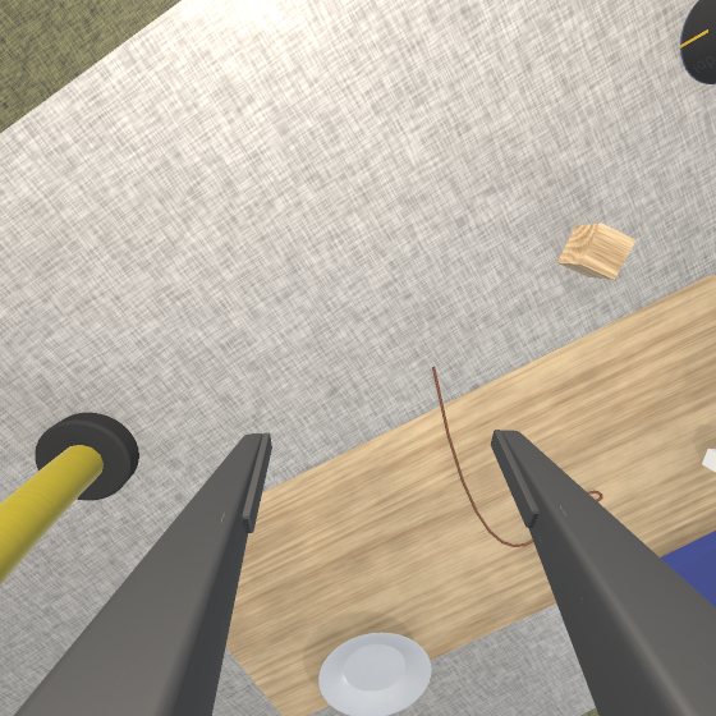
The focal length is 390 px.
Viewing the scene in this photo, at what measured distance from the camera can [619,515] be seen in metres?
0.48

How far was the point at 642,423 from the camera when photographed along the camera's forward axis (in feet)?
1.48

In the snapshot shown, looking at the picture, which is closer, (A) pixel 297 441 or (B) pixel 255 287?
(B) pixel 255 287

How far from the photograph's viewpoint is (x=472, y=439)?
1.440 ft

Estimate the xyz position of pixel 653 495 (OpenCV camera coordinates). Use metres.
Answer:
(0.362, 0.168, 0.479)

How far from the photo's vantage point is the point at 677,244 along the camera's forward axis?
0.40 meters

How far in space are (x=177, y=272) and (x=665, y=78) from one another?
19.09 inches

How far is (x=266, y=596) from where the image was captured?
18.65 inches

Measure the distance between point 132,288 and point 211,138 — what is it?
154 millimetres

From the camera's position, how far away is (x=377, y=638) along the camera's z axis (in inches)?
19.26

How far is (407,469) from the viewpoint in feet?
1.45

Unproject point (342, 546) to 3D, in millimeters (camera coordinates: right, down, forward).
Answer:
(-19, 223, 463)

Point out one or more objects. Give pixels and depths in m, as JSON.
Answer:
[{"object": "cube", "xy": [596, 251], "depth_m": 0.356}, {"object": "plate", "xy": [375, 674], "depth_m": 0.516}]

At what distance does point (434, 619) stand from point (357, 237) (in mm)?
481

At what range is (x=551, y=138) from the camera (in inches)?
14.33

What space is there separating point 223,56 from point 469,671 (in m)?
0.76

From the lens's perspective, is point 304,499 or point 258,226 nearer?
point 258,226
